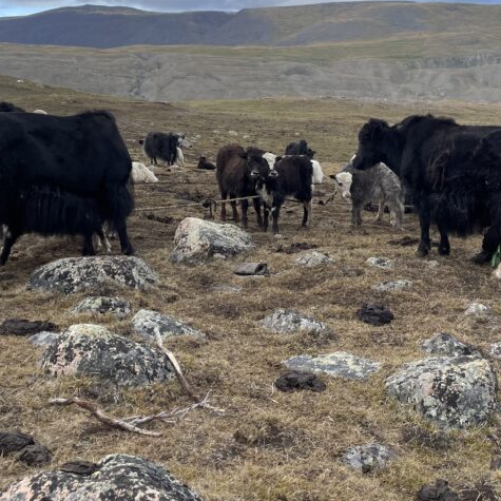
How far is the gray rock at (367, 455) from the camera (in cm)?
444.5
